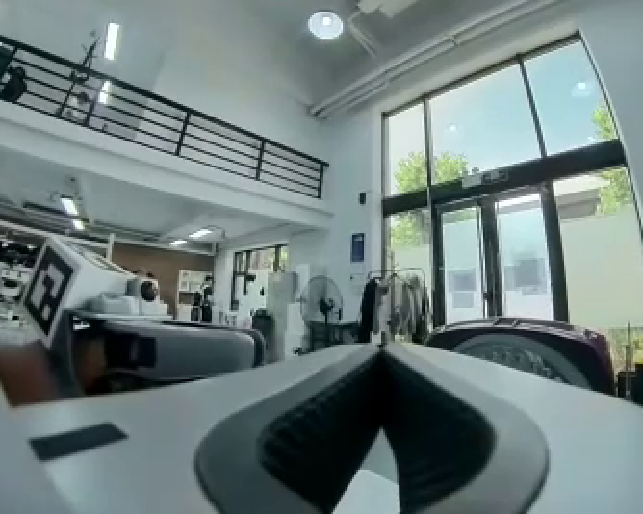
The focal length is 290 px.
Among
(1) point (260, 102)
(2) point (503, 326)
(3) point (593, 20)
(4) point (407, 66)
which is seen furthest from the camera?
(1) point (260, 102)

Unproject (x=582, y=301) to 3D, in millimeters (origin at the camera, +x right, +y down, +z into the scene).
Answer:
(2791, 616, 2419)

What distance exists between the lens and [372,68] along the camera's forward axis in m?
4.548

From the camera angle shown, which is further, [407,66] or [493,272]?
[407,66]

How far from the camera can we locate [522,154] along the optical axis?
9.801ft

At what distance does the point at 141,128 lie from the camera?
384.1 centimetres

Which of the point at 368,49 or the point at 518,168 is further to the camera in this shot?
the point at 368,49

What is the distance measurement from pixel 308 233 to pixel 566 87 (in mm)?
5173

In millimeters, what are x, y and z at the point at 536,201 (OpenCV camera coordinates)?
(2594, -615, 2874)

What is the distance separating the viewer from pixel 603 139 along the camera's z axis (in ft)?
7.140

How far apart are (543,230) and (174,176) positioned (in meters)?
4.741

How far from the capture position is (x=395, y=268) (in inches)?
179.99

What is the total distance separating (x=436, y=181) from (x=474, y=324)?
4199 mm

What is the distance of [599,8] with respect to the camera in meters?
1.753

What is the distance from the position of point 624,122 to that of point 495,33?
229.0cm

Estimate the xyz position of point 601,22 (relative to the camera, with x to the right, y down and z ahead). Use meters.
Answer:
(3.376, -2.862, 1.787)

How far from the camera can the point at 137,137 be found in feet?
12.600

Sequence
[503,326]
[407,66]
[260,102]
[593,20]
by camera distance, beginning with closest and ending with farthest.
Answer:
[503,326]
[593,20]
[407,66]
[260,102]

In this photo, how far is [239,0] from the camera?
13.488ft

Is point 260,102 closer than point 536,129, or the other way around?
point 536,129

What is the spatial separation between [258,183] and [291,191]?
25.04 inches

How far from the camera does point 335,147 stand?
5.630 m

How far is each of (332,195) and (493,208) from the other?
10.153 feet
